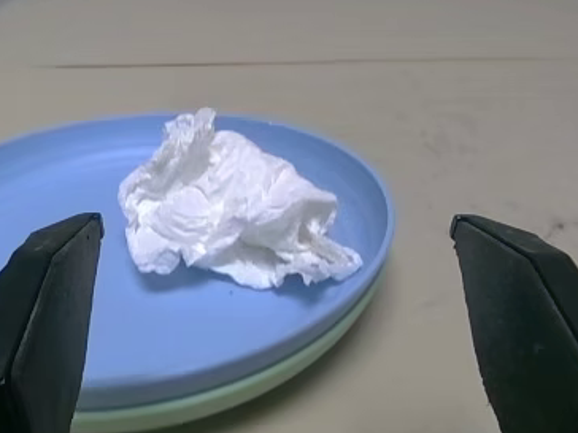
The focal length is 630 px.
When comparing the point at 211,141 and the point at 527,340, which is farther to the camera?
the point at 211,141

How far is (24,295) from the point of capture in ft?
0.293

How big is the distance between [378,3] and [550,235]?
1.474ft

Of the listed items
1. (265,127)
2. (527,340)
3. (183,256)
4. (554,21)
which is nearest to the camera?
(527,340)

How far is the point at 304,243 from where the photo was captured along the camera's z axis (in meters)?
0.226

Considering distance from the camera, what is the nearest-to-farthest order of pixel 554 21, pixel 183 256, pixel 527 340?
pixel 527 340 < pixel 183 256 < pixel 554 21

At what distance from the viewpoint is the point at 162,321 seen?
8.43 inches

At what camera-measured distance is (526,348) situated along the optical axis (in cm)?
10.2

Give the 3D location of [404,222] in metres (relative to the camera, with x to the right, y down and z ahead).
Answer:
(0.050, 0.003, 0.283)

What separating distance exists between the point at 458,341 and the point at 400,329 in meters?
0.019

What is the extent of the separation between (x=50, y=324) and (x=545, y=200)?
0.262 metres

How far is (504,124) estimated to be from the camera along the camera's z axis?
38.2 centimetres

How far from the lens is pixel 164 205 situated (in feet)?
0.758

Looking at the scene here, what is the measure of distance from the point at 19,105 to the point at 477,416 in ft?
1.184

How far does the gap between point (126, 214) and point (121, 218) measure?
0.025 m

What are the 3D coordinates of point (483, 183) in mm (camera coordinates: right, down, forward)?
(95, -17, 317)

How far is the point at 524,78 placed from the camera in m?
0.456

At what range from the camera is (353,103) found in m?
0.413

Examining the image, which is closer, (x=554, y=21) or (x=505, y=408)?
(x=505, y=408)

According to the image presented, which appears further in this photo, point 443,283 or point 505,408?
point 443,283

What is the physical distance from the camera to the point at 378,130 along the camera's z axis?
1.226ft

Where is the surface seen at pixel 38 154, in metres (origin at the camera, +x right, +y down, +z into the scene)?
(-0.125, -0.031, 0.303)

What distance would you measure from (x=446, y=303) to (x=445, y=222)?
58 millimetres
